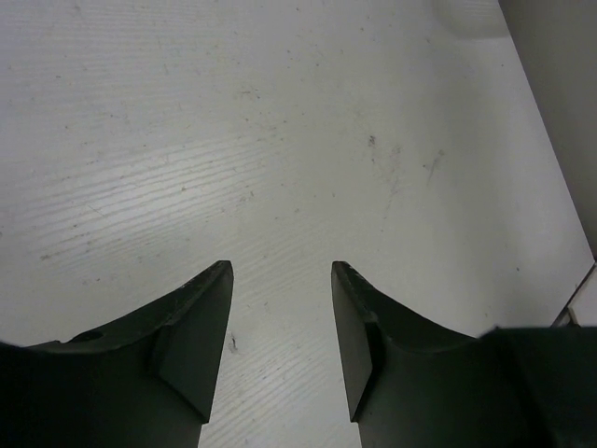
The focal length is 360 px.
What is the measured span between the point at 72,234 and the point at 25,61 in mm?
89

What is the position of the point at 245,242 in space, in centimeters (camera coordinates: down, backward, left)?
(0.8, -22.4, 2.8)

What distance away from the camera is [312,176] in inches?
10.39

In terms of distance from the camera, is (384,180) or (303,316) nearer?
(303,316)

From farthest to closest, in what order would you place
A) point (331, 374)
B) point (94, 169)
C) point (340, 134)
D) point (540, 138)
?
point (540, 138) → point (340, 134) → point (331, 374) → point (94, 169)

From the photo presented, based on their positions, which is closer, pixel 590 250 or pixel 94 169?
pixel 94 169

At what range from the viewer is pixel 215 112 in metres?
0.230

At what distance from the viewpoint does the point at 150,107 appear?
0.680ft

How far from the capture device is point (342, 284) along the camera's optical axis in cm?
11.5

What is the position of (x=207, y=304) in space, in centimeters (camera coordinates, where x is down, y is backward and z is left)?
(2.3, -11.0, 2.6)

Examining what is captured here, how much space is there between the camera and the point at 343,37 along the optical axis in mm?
312

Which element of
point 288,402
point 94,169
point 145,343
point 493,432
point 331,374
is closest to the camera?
point 493,432

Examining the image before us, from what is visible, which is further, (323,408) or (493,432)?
(323,408)

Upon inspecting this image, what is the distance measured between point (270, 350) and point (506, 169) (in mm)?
377

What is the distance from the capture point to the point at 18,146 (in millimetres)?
169

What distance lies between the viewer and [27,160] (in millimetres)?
170

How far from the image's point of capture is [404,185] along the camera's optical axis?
1.049 ft

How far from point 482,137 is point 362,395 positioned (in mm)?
415

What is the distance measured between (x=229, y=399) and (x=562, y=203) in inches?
21.34

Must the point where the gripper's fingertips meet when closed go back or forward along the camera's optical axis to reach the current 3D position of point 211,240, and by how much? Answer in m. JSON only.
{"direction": "forward", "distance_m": 0.063}

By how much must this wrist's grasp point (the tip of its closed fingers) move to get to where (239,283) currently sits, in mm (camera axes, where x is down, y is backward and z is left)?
(16, -67, 26)

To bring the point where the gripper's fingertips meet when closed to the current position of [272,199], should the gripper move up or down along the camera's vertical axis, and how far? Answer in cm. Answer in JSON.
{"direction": "up", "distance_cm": 3.6}

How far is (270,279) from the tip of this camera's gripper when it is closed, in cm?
8.1

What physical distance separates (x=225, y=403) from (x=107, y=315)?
7.9cm

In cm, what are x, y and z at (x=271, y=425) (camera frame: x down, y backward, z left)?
(11.5, -21.2, 1.1)

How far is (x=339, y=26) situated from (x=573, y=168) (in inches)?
18.57

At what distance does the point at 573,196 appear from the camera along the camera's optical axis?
0.569 meters
